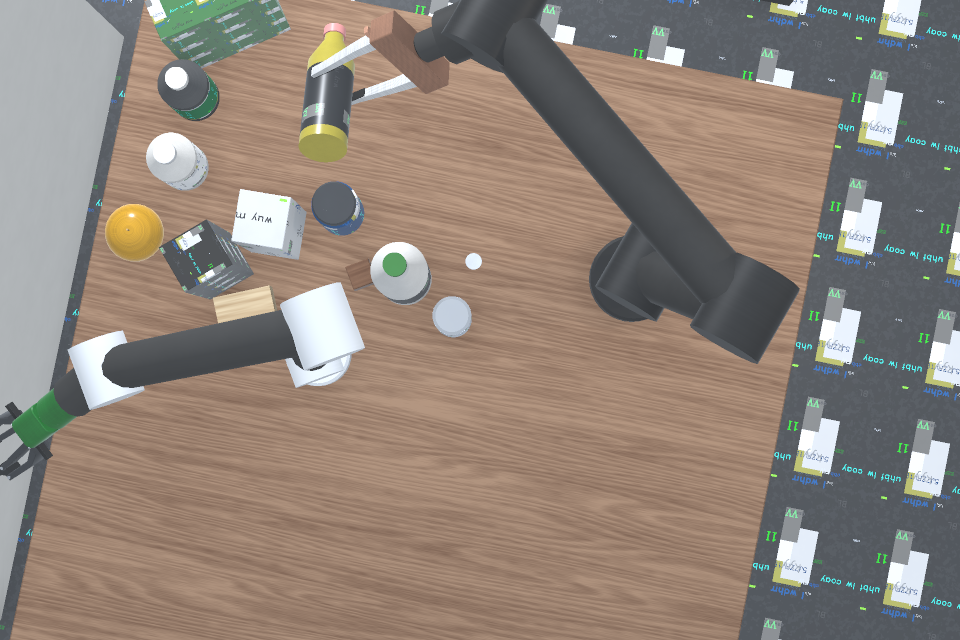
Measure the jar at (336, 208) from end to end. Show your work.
Real span ≈ 6.3 cm
Endpoints: (321, 224), (354, 192)
Span in the image = sqrt((354 - 321)^2 + (224 - 192)^2) = 46 px
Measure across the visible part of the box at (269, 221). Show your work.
Real span ≈ 8.0 cm
Endpoints: (264, 253), (274, 195)
Span in the image = sqrt((274 - 264)^2 + (253 - 195)^2) = 59 px
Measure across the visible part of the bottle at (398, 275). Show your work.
Real span ≈ 7.4 cm
Endpoints: (382, 293), (421, 253)
Span in the image = sqrt((421 - 382)^2 + (293 - 253)^2) = 56 px
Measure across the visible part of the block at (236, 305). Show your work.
Real span ≈ 8.6 cm
Endpoints: (215, 310), (274, 297)
Span in the image = sqrt((274 - 215)^2 + (310 - 297)^2) = 60 px
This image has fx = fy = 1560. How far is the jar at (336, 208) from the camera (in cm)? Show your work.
Distance from the camera = focal length * real span / span in the image = 1560 * 6.3 / 46 = 213.7 cm
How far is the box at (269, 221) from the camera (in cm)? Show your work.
Distance from the camera = focal length * real span / span in the image = 1560 * 8.0 / 59 = 211.5 cm
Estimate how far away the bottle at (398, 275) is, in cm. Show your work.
Distance from the camera = focal length * real span / span in the image = 1560 * 7.4 / 56 = 206.1 cm
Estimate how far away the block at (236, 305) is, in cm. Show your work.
Distance from the camera = focal length * real span / span in the image = 1560 * 8.6 / 60 = 223.6 cm
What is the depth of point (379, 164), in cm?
227.2
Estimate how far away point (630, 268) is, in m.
2.041
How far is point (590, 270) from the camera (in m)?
2.247
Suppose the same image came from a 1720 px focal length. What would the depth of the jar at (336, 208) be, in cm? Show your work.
Distance from the camera = focal length * real span / span in the image = 1720 * 6.3 / 46 = 235.6 cm
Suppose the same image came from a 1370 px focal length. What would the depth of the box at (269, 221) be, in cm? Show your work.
Distance from the camera = focal length * real span / span in the image = 1370 * 8.0 / 59 = 185.8 cm
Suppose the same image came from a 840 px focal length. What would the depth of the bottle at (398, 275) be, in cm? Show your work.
Distance from the camera = focal length * real span / span in the image = 840 * 7.4 / 56 = 111.0 cm
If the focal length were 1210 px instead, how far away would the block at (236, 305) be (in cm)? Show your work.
Distance from the camera = focal length * real span / span in the image = 1210 * 8.6 / 60 = 173.4 cm
